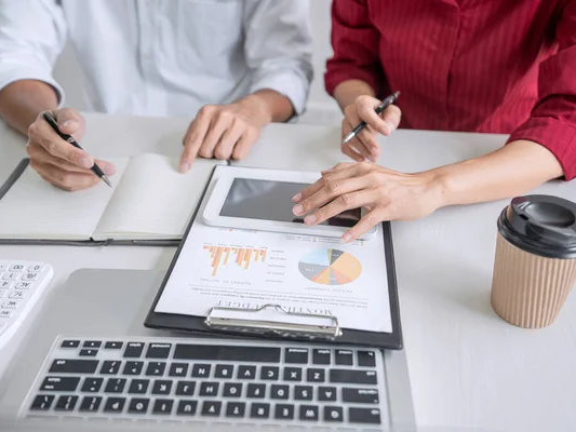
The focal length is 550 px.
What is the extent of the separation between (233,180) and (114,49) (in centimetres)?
66

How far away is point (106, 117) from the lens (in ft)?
3.24

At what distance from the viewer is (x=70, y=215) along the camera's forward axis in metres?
0.72

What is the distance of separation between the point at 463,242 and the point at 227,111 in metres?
0.43

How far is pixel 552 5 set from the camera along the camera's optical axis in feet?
2.96

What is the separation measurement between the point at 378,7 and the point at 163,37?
485 mm

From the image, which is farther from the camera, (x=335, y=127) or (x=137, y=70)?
(x=137, y=70)

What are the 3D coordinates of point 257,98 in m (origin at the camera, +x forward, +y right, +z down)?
(1.03, -0.06, -0.22)

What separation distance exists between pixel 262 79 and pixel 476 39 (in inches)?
16.9

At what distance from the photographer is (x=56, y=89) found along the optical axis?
1.06 meters

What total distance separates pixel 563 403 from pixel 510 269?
13cm

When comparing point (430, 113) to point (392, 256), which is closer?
point (392, 256)

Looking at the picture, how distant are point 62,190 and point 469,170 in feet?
1.86

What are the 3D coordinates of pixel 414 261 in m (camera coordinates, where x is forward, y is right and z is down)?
(0.66, 0.15, 0.05)

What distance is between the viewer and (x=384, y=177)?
0.69 m

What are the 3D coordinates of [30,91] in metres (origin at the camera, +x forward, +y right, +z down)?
(1.00, -0.47, -0.23)

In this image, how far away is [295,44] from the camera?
1.19m

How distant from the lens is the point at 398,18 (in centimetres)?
101

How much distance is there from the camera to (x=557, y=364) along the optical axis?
0.53m

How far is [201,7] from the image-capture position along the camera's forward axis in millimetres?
1199

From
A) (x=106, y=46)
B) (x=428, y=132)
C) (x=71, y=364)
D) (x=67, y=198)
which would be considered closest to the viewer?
(x=71, y=364)

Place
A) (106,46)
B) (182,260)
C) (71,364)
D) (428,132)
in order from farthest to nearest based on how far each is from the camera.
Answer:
(106,46), (428,132), (182,260), (71,364)

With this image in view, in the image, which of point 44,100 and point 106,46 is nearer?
point 44,100
